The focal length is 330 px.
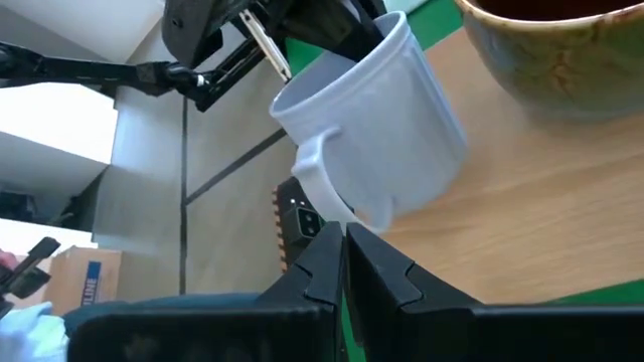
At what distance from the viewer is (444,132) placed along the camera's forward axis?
0.556 ft

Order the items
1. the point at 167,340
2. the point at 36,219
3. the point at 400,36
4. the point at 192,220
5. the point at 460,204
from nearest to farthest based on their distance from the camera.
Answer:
the point at 167,340, the point at 400,36, the point at 460,204, the point at 192,220, the point at 36,219

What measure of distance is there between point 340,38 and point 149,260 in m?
2.833

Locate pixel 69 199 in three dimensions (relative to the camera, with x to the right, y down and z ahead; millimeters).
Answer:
(-3047, 220, 3956)

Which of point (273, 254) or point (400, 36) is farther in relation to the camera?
point (273, 254)

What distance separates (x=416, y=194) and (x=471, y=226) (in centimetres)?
5.5

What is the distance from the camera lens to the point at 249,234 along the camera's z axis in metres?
1.926

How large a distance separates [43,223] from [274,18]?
4.864m

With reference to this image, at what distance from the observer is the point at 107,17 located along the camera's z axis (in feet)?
12.168

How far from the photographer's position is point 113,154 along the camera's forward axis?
3.870 m

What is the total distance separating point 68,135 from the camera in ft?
11.732

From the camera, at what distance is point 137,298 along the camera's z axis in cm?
249.9

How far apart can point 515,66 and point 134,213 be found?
342.6cm

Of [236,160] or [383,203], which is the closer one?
[383,203]

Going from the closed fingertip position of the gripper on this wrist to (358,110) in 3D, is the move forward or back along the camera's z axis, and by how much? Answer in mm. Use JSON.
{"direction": "forward", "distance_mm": 38}

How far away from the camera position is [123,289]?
8.856 feet

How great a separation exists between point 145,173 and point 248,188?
5.337 ft

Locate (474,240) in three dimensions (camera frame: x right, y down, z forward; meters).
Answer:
(0.094, 0.036, 0.199)

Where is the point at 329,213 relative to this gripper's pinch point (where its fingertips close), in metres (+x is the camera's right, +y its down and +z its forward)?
(-0.007, -0.005, 0.030)

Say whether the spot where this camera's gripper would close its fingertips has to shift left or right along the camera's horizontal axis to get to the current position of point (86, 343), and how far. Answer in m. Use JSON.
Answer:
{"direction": "left", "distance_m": 0.035}

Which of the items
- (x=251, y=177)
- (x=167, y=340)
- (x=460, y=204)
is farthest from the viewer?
(x=251, y=177)

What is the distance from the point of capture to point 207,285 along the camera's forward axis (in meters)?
2.017

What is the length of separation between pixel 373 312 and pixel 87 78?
726mm

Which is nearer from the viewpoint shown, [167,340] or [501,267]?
[167,340]

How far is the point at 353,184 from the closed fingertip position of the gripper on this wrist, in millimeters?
58

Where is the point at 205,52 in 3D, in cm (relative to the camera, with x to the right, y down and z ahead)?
(-5.6, -6.3, 15.9)

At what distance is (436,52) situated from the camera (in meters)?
0.258
